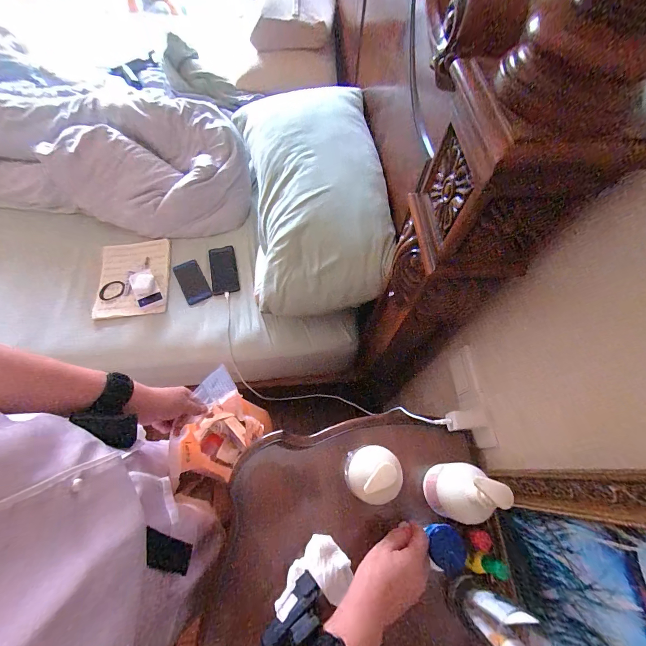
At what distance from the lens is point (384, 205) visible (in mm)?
632

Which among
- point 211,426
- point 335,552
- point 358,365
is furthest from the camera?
point 358,365

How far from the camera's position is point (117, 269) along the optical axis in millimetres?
868

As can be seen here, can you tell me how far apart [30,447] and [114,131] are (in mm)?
928

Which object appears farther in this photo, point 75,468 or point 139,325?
point 139,325

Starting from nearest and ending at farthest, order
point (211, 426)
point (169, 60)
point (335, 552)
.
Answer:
point (335, 552) < point (211, 426) < point (169, 60)

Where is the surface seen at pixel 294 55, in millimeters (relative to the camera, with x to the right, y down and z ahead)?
(-109, -1038, 1221)

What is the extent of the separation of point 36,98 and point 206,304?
73.4cm

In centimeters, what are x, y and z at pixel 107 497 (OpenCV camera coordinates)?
(-18.6, 15.0, 27.1)

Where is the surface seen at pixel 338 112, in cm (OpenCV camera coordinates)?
(3.8, -51.6, 76.9)

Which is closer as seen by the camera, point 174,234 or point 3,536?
point 3,536

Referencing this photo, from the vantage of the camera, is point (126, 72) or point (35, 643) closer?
point (35, 643)

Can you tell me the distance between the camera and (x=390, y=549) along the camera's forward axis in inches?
15.45

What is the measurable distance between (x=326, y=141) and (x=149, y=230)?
1.849 ft

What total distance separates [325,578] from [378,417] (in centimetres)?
24.5

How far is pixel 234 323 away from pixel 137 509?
56.5cm

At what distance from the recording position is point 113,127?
0.845 metres

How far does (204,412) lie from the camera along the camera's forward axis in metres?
0.558

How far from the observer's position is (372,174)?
668 mm

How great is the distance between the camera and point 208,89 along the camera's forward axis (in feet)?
3.572

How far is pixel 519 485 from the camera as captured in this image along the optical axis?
393 mm

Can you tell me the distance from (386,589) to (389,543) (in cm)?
5.0

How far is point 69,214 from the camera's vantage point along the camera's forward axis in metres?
0.908
